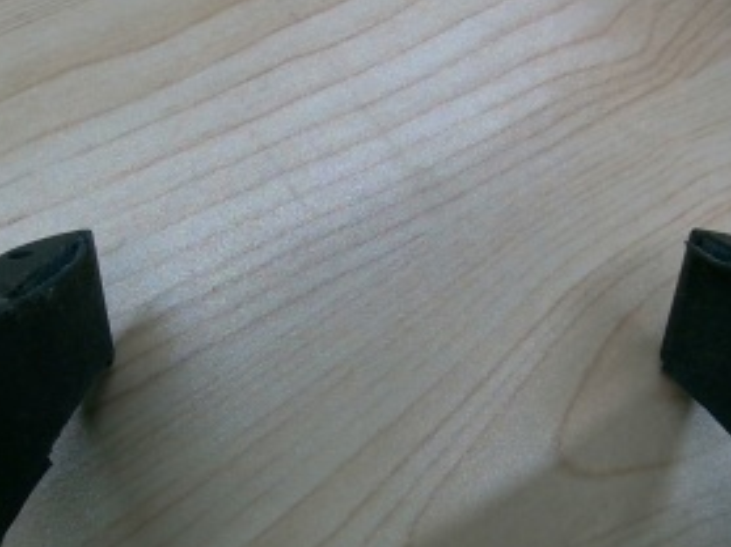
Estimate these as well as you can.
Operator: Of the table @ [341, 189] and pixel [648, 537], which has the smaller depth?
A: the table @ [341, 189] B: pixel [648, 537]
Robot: B
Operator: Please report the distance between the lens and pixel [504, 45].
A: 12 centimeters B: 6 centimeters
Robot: A
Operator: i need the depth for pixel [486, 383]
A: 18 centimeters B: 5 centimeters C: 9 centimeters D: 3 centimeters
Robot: C
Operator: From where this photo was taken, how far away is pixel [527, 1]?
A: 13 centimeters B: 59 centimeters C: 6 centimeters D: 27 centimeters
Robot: A
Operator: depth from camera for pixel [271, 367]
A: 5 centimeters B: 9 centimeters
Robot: B
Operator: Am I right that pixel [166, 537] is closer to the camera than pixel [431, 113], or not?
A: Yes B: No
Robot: A
